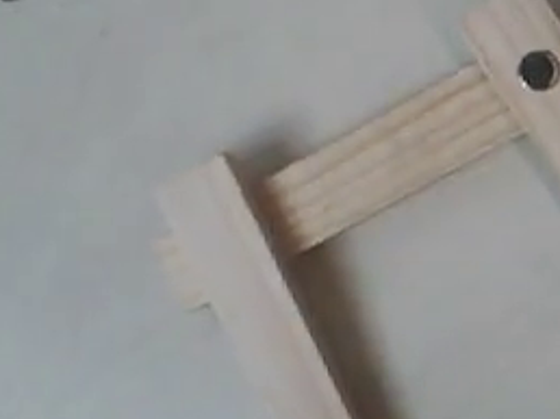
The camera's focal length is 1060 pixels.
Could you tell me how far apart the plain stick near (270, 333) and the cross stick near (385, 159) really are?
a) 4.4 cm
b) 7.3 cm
a)
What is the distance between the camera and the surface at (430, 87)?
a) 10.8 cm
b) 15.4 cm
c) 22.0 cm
c)
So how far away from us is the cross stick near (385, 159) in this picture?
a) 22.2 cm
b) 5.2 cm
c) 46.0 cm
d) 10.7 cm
a)
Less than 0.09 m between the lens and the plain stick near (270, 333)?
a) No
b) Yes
a)
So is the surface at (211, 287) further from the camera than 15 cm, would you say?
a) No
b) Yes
b)
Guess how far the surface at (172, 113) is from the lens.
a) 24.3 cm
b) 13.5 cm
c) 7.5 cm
a)
